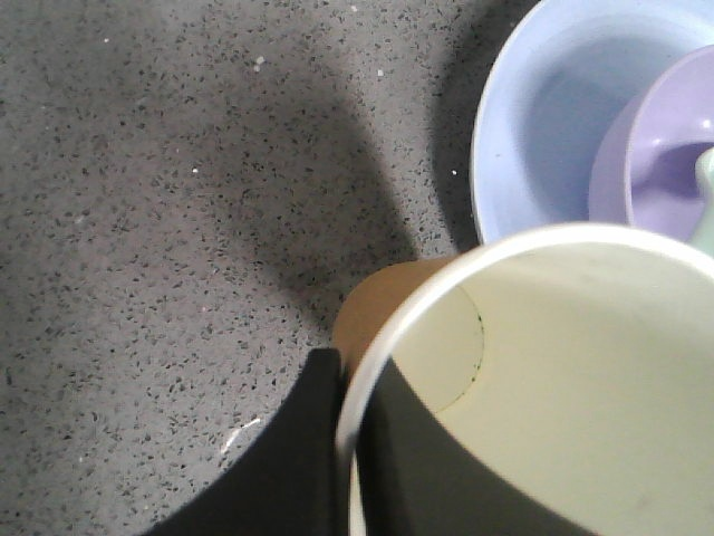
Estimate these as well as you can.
What depth does the camera see the spot at pixel <633, 312> at? In m, please. Roughly is fine.
Answer:
The camera is 0.12 m from the spot at pixel <633, 312>.
Is the spot at pixel <314, 369> or the spot at pixel <645, 449> the nearer one?
Answer:
The spot at pixel <314, 369> is closer to the camera.
what is distance of the spot at pixel <582, 99> to the camera
In m, please. Roughly is fine.
Answer:
Roughly 0.28 m.
Does the camera see the spot at pixel <557, 284> at a greater distance than the spot at pixel <437, 162>? Return a boolean.
Answer:
false
Based on this photo, what's the distance between the spot at pixel <633, 312> and the spot at pixel <557, 284>? In m, please. Roughly is fine.
Answer:
0.02 m
